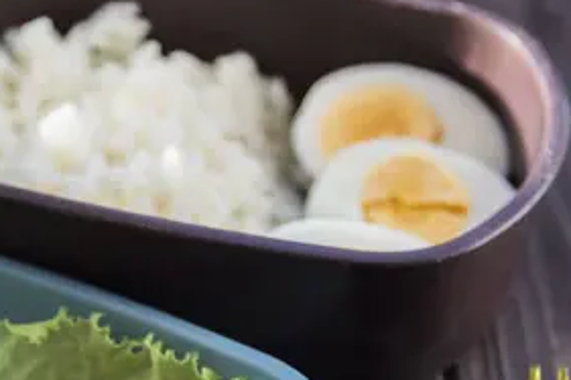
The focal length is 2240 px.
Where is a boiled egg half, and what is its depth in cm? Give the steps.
Location: (395, 114)
Endpoints: (297, 110), (500, 120)
Apparent size = √((500 - 297)² + (120 - 110)²) = 203 px
Physical size ≈ 5.2 cm
Distance = focal length × physical size / apparent size = 2240 × 5.2 / 203 = 57.4 cm
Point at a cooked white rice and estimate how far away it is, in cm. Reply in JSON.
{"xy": [106, 120], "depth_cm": 56.7}
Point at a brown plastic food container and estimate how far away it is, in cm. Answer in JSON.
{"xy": [234, 269], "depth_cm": 50.2}
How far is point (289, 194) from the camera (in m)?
0.575
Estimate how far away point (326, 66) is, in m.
0.589
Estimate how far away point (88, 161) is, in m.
0.554
